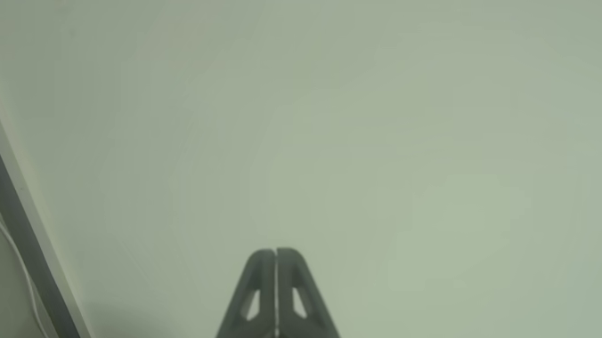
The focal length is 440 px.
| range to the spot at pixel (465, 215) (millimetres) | 687 |
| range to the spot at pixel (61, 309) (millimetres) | 807 |
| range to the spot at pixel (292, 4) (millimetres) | 561 |
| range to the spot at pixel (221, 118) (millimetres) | 632 |
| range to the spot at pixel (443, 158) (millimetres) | 648 |
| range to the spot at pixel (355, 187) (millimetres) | 675 |
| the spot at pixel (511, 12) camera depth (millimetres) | 556 |
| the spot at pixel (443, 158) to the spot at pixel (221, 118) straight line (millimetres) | 328 |
